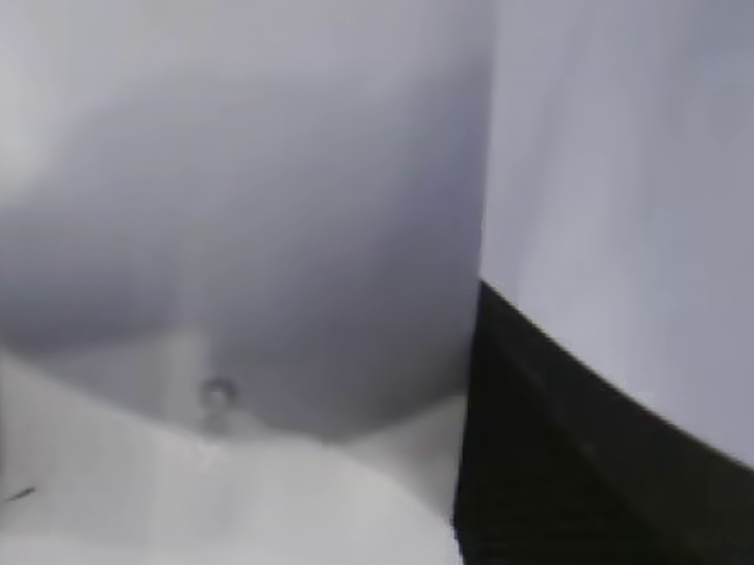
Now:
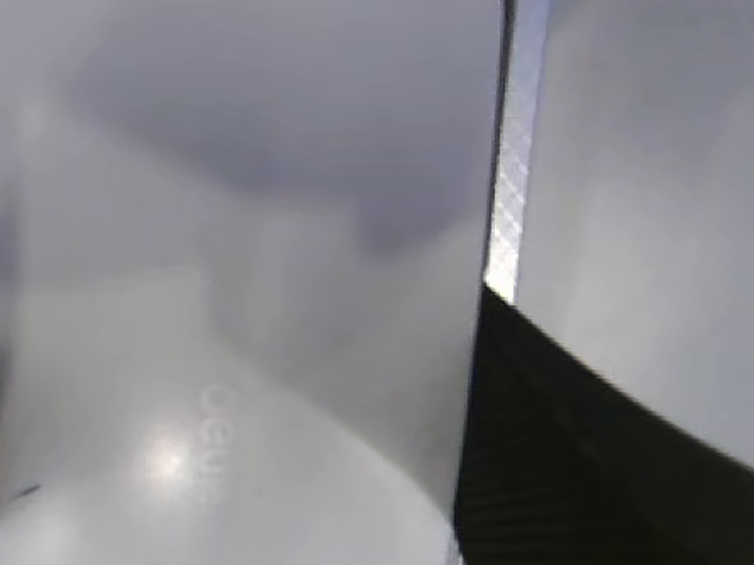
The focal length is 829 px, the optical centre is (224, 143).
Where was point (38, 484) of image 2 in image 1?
moved
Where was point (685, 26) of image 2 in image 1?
out of view
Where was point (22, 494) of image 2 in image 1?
moved
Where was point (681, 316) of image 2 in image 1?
out of view
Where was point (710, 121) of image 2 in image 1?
out of view
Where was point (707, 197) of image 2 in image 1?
out of view
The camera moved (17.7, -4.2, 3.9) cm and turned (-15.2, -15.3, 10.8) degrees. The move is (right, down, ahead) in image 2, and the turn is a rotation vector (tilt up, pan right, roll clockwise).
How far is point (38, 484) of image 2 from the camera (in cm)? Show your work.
Same point in image 1: it moved, so can't triangulate
Depth ≈ 10.7 cm
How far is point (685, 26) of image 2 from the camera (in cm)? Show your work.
Same point in image 1: out of view, so can't triangulate
Depth ≈ 12.4 cm
